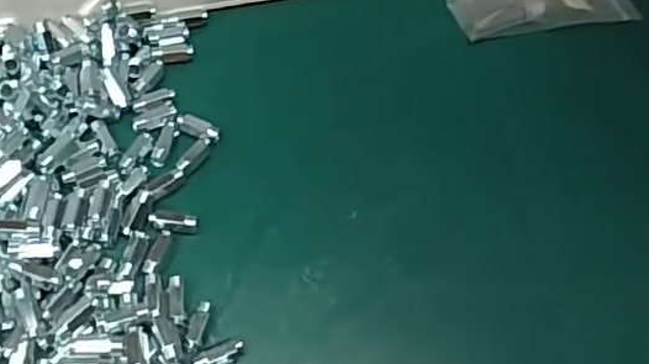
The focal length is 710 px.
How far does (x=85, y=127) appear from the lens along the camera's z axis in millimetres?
419

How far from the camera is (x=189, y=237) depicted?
1.325ft

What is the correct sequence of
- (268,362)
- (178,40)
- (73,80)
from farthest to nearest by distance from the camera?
(178,40) > (73,80) > (268,362)

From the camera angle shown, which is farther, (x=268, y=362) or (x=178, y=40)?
(x=178, y=40)

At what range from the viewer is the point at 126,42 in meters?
0.45

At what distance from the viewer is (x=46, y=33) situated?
42.9 cm

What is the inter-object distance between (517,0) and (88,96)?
29.8 centimetres

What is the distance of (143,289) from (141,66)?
151 millimetres

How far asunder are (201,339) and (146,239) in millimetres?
64

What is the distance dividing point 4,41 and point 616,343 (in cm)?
43.0

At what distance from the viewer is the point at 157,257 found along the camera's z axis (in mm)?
387

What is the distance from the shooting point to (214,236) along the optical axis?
1.336 feet

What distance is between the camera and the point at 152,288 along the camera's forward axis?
378 mm

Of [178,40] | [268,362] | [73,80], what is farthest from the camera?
[178,40]

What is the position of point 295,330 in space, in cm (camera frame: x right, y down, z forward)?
(-1.6, 8.1, 39.0)

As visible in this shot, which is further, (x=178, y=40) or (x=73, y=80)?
(x=178, y=40)

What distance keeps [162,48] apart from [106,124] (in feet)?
0.23

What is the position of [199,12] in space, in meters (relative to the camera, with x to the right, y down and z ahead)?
(-0.085, -0.115, 0.479)

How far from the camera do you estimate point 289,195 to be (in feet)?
1.44

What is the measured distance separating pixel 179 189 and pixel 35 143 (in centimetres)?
9.1

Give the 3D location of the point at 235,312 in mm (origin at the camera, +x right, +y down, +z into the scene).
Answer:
(-49, 72, 387)

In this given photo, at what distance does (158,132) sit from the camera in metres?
0.43
